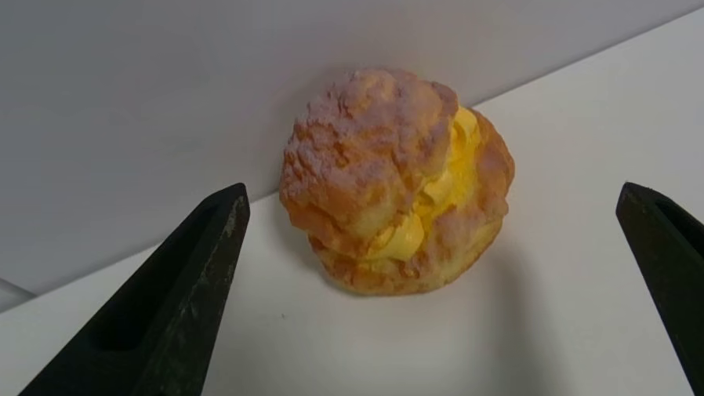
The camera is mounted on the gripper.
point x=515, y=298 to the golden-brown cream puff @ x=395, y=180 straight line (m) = 0.07
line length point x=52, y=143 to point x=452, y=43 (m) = 0.14
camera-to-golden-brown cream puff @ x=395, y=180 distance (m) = 0.15
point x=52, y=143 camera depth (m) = 0.17
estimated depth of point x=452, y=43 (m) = 0.19
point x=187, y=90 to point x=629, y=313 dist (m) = 0.16
